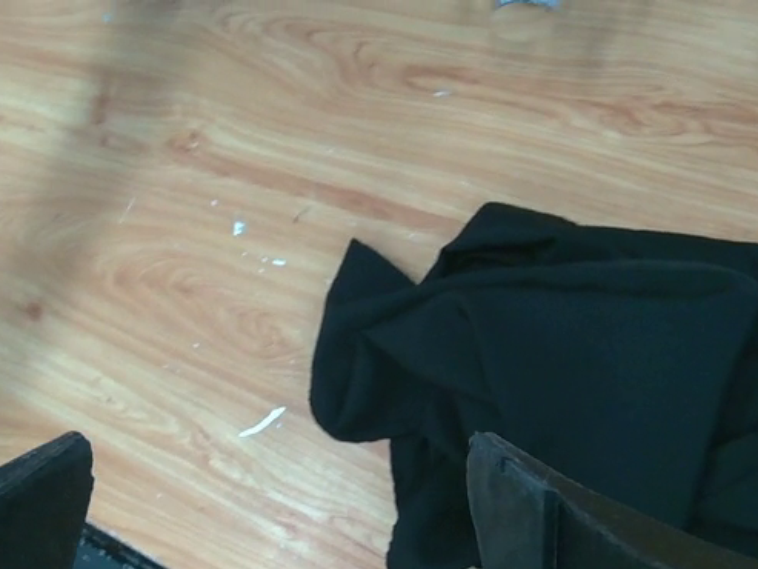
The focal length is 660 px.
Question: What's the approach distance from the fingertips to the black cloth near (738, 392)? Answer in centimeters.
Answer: 8.6

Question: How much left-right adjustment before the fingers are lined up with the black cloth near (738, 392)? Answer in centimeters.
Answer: right 18.5

